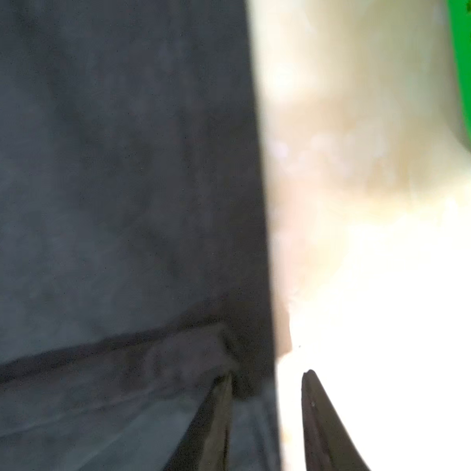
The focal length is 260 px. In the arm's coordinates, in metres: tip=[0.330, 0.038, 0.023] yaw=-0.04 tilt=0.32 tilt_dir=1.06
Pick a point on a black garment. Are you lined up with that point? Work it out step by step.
Black garment: pixel (77, 208)
Where the gripper would land: (257, 363)
Gap right in the image ~ -0.056 m
Gap up in the image ~ 0.059 m
Image right, in the arm's axes = (cos(yaw), sin(yaw)) = (cos(-0.04), sin(-0.04)) = (0.999, -0.040)
Image up, in the arm's axes = (-sin(yaw), cos(yaw)) = (0.040, 0.999)
Move = gap right * image right + gap up * image up = -0.056 * (0.999, -0.040) + 0.059 * (0.040, 0.999) = (-0.054, 0.061) m
Goal = tip + move = (0.330, 0.038) + (-0.054, 0.061) = (0.276, 0.099) m
Distance to move = sqrt((-0.054)**2 + 0.061**2) = 0.081 m
Lined up (within 0.02 m)? 0.081 >= 0.02, so no
